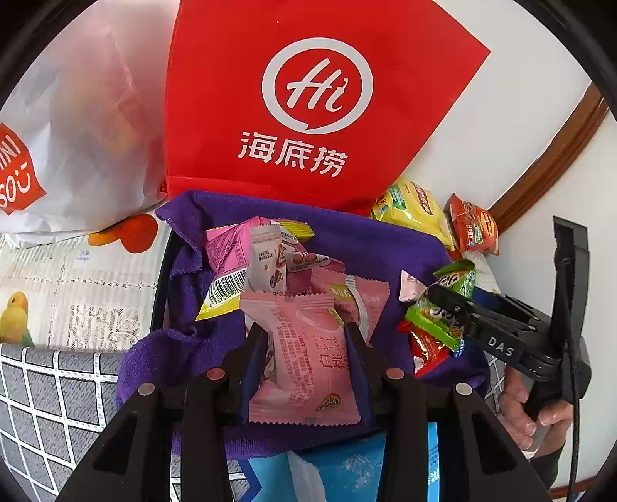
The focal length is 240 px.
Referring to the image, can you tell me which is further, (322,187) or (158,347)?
(322,187)

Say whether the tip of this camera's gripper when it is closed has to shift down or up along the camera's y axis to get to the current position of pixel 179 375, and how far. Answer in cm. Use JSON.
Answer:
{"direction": "down", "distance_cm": 3.8}

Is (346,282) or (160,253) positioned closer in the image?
(346,282)

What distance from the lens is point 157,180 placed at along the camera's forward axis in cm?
20.3

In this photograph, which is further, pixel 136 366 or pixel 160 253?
pixel 160 253

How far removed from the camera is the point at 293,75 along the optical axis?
0.127 meters

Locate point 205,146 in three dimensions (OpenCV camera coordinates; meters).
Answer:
(-0.081, -0.100, 0.165)

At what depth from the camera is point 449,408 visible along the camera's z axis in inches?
2.31

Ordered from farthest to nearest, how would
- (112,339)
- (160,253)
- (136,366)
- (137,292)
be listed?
(160,253), (137,292), (112,339), (136,366)

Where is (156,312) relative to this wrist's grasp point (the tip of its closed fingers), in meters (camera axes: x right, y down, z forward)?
(-0.097, -0.005, 0.002)

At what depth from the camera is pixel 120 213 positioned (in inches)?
7.02

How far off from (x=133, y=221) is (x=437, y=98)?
310mm

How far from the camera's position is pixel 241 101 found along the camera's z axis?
0.138 metres

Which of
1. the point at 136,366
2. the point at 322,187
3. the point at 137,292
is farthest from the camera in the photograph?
the point at 322,187

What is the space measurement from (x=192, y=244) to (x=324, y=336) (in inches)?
5.02

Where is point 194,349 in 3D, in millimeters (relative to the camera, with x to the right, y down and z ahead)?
(-80, 59, 153)

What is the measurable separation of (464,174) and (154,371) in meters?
0.541

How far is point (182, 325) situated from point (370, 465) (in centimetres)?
15.8

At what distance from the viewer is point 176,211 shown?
0.175 metres

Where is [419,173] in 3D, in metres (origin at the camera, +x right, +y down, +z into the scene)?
(0.203, -0.167, 0.358)

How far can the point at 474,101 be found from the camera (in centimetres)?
22.2

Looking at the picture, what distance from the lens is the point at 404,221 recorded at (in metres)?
0.291

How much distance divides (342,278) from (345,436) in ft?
0.352

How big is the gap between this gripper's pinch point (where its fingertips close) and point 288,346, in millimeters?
29

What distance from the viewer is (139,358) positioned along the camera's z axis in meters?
0.107

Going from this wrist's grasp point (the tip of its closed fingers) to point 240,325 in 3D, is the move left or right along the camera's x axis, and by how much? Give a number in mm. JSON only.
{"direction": "left", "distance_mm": 50}

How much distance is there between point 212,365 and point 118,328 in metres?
0.085
